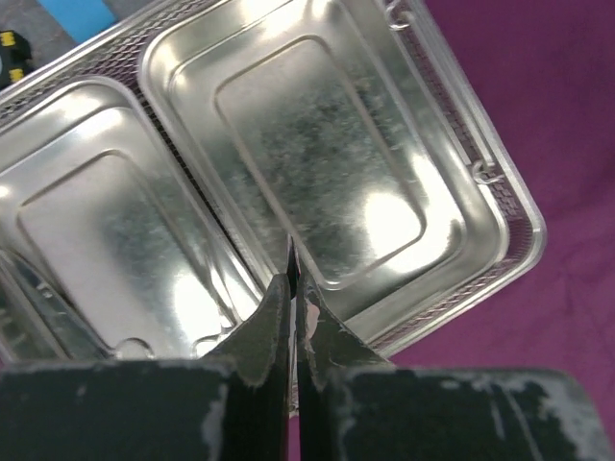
* **the point at (437, 235) depth:** 32 centimetres.
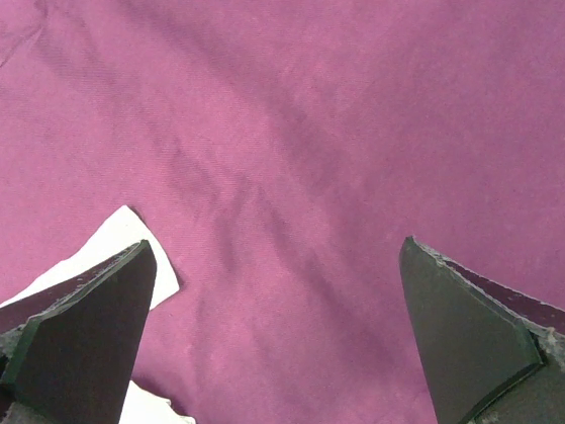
* **the point at (156, 96) depth:** 26 centimetres.
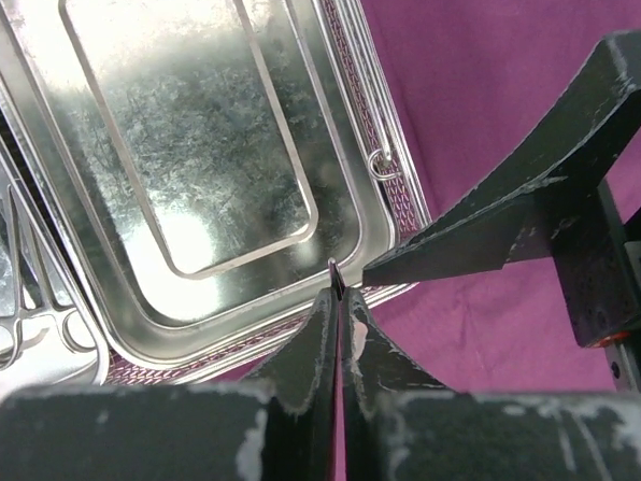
* **the point at (433, 311) depth:** 32 centimetres.
